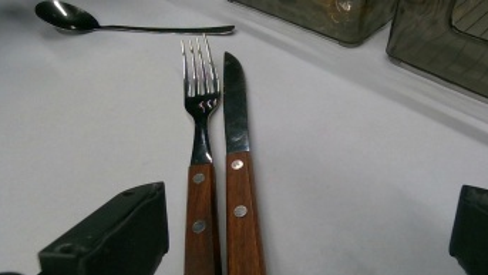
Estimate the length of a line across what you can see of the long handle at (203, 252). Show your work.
Actual size ≈ 1.4 cm
Edges: (185, 252), (219, 252)
Apparent size = 219 - 185 = 34 px
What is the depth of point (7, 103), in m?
0.222
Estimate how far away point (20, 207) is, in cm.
16.2
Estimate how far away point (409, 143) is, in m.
0.162
